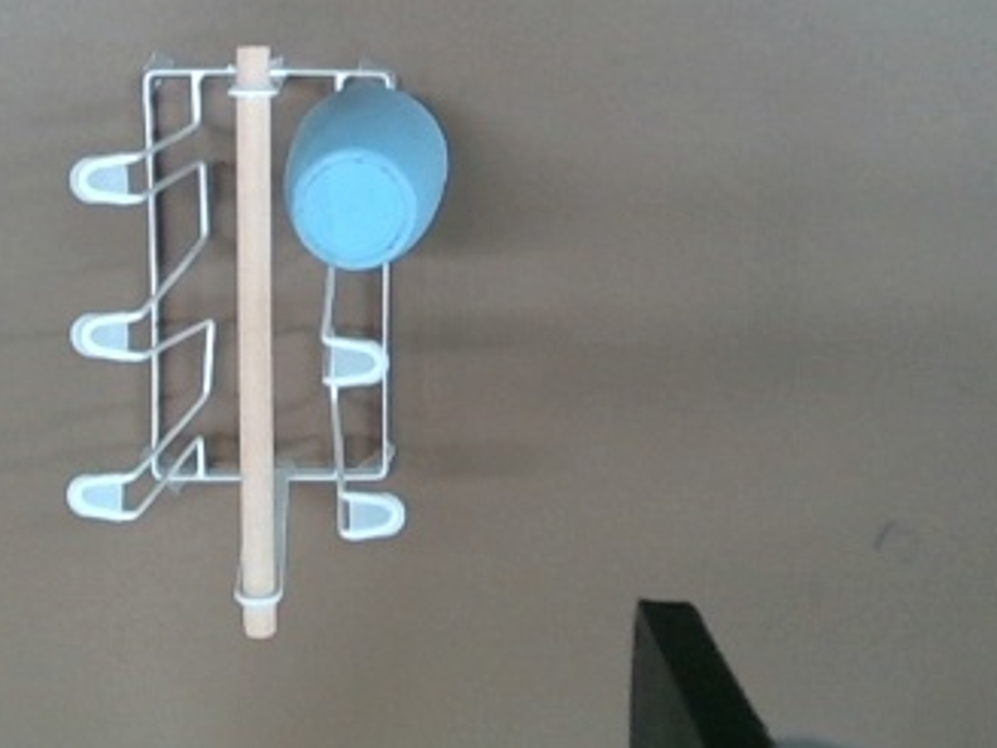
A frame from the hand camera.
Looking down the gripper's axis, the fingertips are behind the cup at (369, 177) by 327 mm.
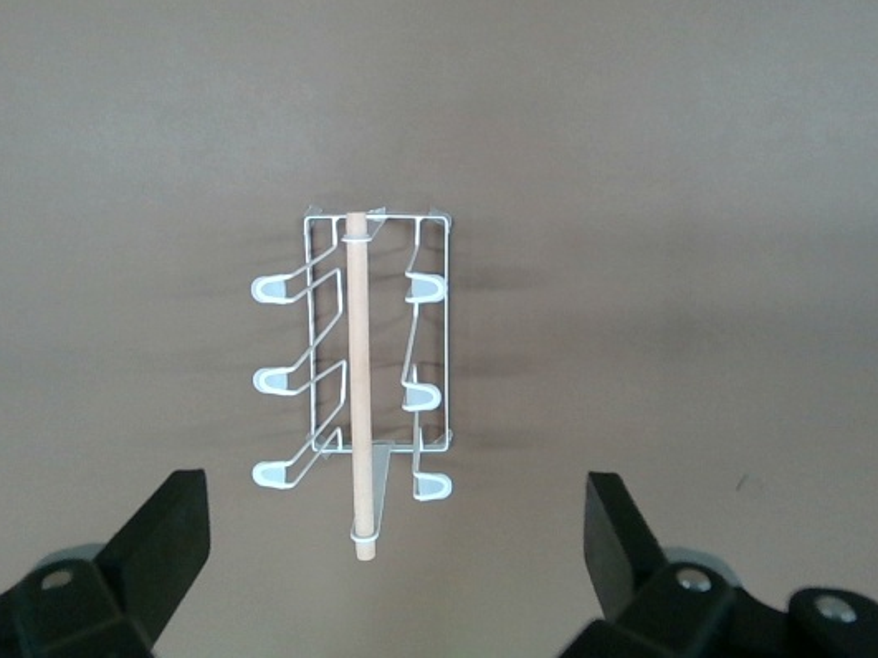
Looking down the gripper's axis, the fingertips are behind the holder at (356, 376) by 269 mm.
